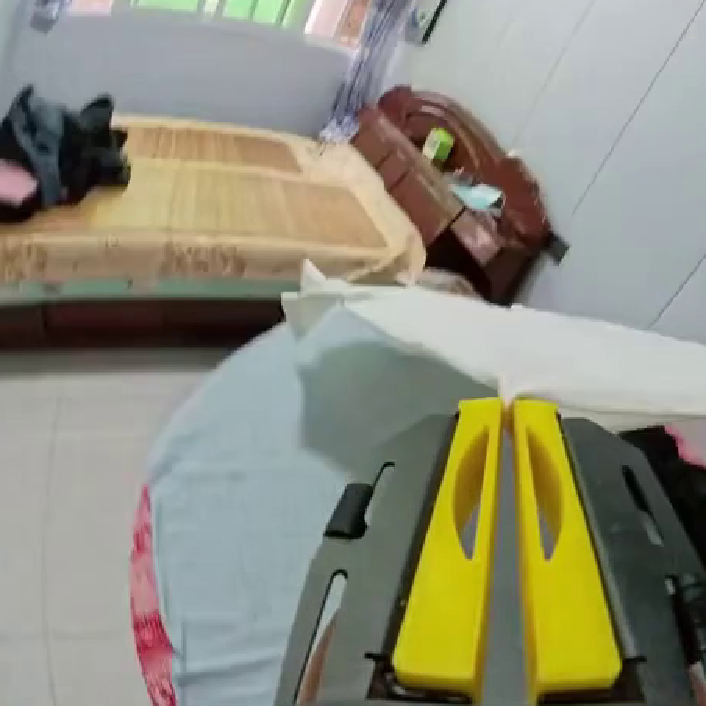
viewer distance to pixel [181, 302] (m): 1.85
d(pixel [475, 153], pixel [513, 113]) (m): 0.29
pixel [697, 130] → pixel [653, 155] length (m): 0.19
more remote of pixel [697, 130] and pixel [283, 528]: pixel [697, 130]
